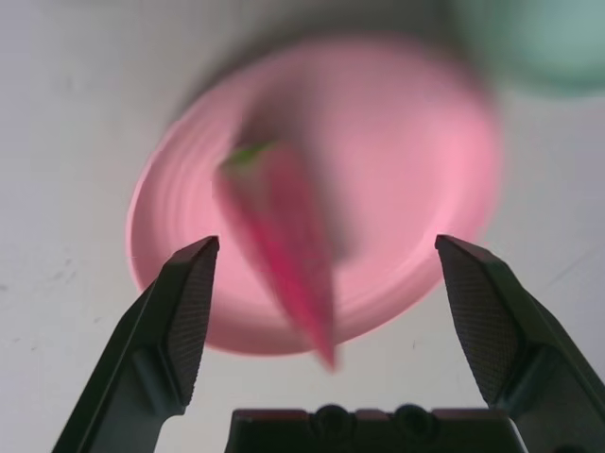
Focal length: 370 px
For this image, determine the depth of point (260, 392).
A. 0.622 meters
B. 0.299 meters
B
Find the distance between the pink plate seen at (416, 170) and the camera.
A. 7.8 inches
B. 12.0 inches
A
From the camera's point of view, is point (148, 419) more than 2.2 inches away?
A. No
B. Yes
B
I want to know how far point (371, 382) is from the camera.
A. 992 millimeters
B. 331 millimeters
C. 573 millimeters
B
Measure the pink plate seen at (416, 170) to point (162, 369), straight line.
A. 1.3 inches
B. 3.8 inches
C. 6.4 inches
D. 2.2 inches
C
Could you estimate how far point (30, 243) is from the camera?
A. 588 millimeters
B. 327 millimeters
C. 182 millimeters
C
